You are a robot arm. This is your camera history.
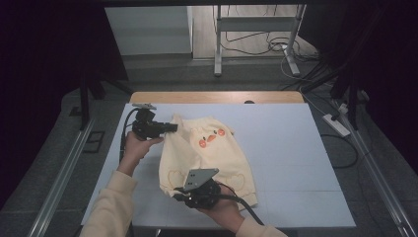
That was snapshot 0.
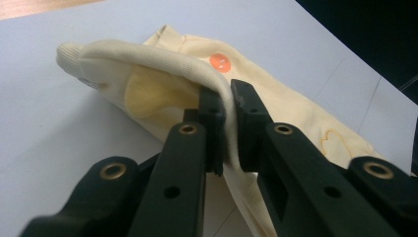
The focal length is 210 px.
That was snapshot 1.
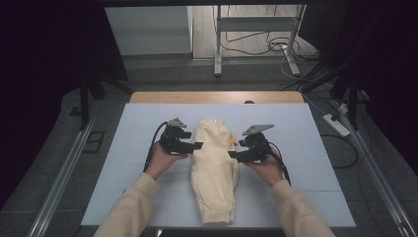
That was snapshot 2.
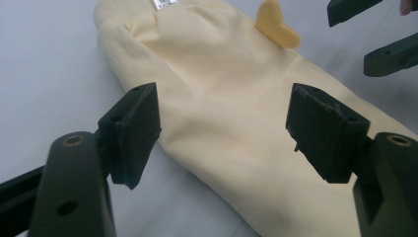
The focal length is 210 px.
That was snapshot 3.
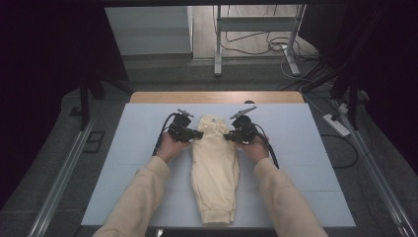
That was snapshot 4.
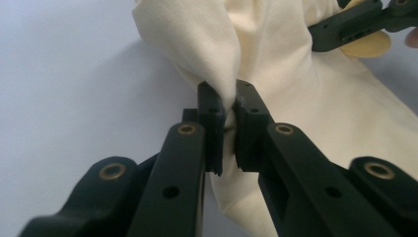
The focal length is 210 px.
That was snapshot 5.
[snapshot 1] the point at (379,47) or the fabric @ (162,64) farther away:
the point at (379,47)
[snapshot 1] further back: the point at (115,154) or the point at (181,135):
the point at (115,154)
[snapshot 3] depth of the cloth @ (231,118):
0.16 m
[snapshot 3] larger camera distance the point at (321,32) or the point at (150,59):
the point at (321,32)
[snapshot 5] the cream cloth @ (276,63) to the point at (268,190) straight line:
0.08 m
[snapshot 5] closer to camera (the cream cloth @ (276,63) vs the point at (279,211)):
the point at (279,211)
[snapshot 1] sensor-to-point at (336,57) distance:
0.46 m
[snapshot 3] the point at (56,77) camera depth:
0.17 m
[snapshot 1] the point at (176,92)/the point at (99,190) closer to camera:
the point at (99,190)
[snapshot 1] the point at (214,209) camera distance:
0.20 m
